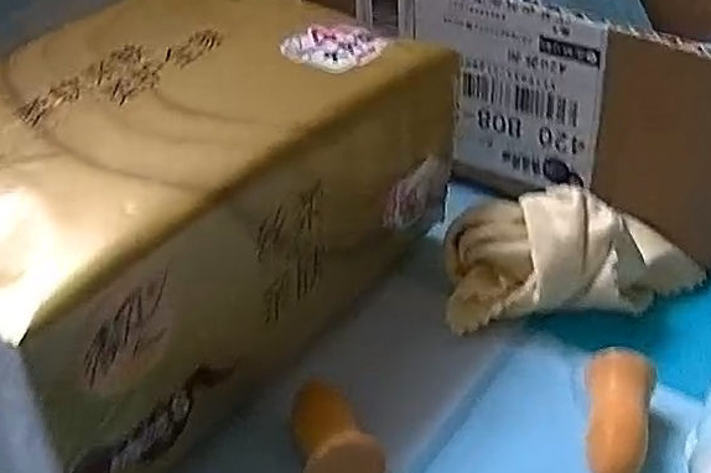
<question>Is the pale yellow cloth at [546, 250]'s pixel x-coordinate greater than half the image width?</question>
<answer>yes</answer>
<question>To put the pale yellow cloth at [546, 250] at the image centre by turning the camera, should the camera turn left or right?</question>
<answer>right</answer>
